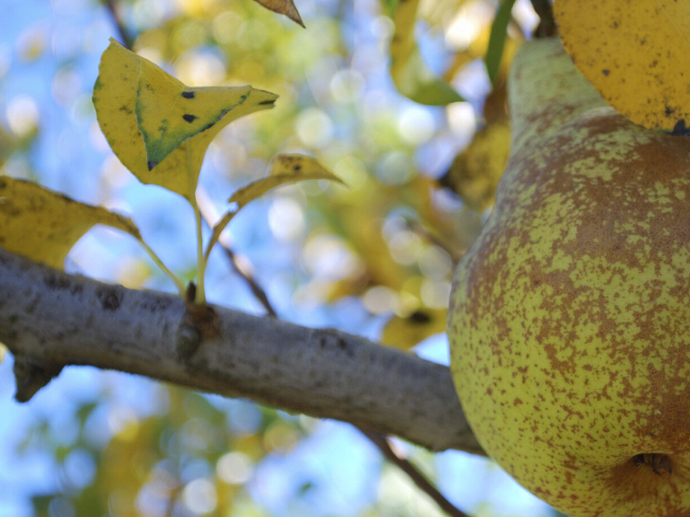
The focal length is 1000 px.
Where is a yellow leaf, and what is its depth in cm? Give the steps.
Pixel: (154, 115)
Edges: (94, 95), (271, 106)
Apparent size = sqrt((271 - 94)**2 + (106 - 95)**2) = 177 px
True size ~ 3.6 cm
Distance from the camera = focal length * true size / apparent size = 1000 * 3.6 / 177 = 20.3 cm
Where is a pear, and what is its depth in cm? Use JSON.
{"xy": [625, 310], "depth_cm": 19.6}
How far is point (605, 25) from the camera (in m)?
0.199
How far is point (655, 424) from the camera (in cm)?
19.7
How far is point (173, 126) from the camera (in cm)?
18.8
